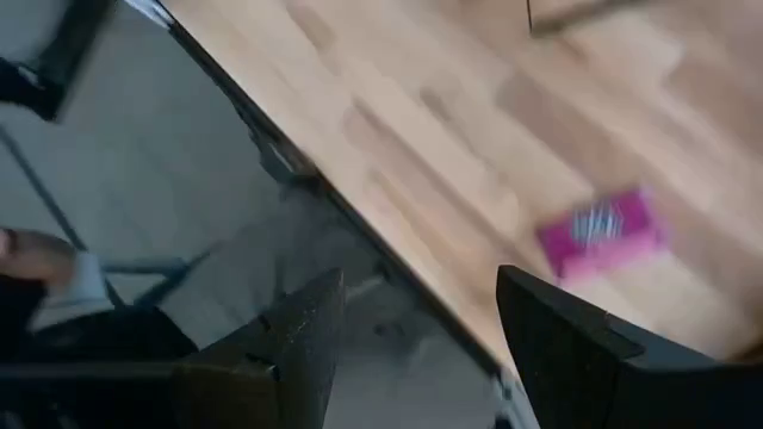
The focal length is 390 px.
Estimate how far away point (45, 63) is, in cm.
62.3
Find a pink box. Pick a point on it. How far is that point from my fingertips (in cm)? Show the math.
Where the fingertips would meet: pixel (425, 280), depth ≈ 10.9 cm
Pink box: pixel (610, 231), depth ≈ 24.5 cm
Forward = object depth − fingertip depth = 24.5 − 10.9 = 13.6 cm
Right of the fingertips ≈ 13.1 cm
Down from the fingertips ≈ -0.8 cm
Straight-line distance = √(forward² + right² + down²) = √(13.6² + 13.1² + (-0.8)²) = 18.9 cm
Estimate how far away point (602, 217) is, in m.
0.248
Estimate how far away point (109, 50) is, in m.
0.736
